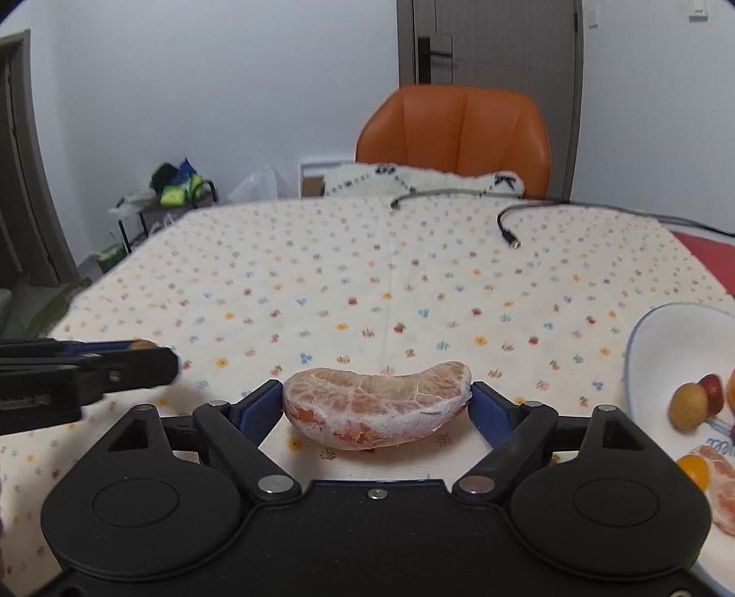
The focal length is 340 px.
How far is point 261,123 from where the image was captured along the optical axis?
4.731ft

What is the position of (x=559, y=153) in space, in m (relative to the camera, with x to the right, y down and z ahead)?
(0.894, -0.740, 1.407)

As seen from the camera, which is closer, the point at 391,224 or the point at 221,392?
the point at 221,392

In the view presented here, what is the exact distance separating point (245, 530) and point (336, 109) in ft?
5.433

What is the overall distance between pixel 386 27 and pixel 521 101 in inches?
37.43

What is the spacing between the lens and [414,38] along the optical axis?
1170 millimetres

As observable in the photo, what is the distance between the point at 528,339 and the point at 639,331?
0.245ft

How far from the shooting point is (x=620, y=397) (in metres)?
0.160

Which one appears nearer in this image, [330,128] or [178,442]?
[178,442]

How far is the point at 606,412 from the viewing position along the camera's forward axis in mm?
78

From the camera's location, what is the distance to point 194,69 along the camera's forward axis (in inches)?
49.31

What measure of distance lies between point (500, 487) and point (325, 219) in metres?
0.362

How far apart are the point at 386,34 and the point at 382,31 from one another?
0.72 inches

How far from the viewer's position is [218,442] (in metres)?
0.068

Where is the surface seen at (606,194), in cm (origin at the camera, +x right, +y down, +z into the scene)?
(95.9, -45.6, 115.9)

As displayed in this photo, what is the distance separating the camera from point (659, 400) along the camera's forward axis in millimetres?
141

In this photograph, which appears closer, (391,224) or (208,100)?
(391,224)

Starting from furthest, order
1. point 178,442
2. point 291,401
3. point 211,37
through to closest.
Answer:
1. point 211,37
2. point 291,401
3. point 178,442

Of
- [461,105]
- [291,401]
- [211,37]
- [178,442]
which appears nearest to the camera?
[178,442]

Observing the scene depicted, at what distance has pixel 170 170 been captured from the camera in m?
1.463

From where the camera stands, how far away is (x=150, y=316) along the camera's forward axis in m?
0.242

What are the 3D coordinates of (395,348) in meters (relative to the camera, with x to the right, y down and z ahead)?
(0.011, 0.027, 0.207)

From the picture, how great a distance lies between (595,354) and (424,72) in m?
1.507
